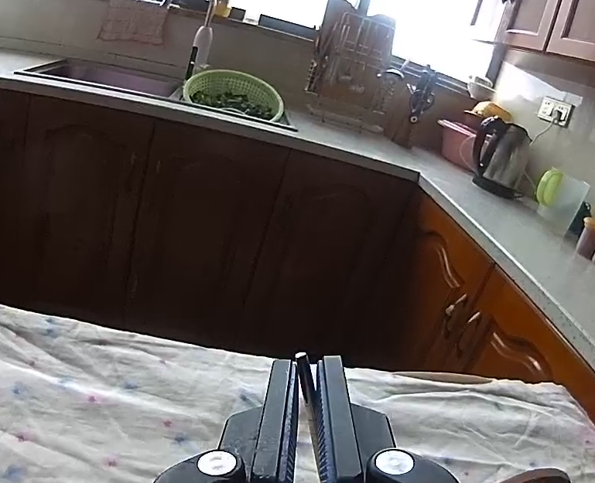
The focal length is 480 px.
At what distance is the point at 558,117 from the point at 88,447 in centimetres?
171.8

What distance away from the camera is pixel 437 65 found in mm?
1885

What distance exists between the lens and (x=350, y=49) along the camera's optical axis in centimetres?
148.9

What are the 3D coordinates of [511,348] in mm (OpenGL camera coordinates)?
(383, -190, -783)

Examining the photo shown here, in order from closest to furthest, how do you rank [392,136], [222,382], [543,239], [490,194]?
1. [222,382]
2. [543,239]
3. [490,194]
4. [392,136]

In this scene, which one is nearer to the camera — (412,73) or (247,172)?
(247,172)

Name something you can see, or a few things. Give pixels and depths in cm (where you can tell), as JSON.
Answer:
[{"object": "thin metal utensil", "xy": [312, 438]}, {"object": "sink", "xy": [107, 73], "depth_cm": 144.4}, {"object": "kettle", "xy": [502, 151], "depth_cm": 134.2}, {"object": "grey counter", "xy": [540, 238]}, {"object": "green colander", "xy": [232, 96], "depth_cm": 143.0}]

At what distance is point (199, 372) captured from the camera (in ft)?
1.315

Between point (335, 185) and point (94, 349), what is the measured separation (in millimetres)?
948

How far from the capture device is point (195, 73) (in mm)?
1466

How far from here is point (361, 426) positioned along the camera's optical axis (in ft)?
0.319

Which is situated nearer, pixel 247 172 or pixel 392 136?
pixel 247 172

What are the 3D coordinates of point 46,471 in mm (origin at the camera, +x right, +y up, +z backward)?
(-170, -154, -262)

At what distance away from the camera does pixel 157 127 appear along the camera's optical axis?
1140mm

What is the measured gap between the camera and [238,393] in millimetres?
389

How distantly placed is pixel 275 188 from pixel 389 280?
1.336 ft

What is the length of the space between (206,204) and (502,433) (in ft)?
3.217

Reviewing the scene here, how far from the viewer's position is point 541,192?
114.2 cm
